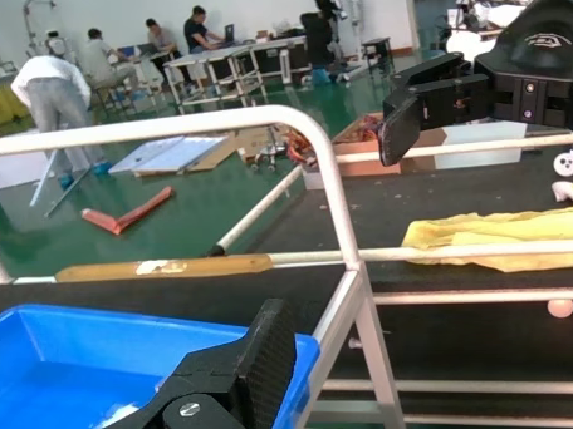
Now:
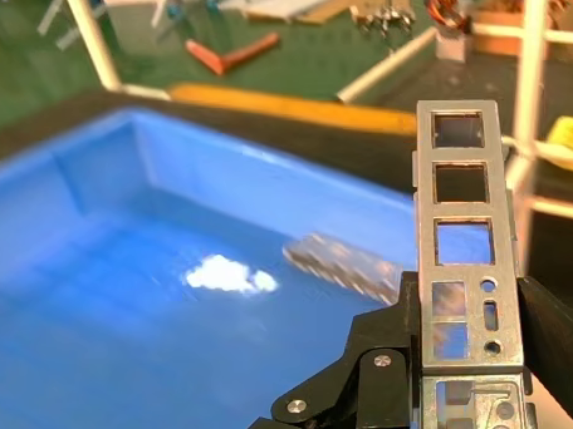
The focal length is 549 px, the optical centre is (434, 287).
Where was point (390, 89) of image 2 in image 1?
[266, 227]
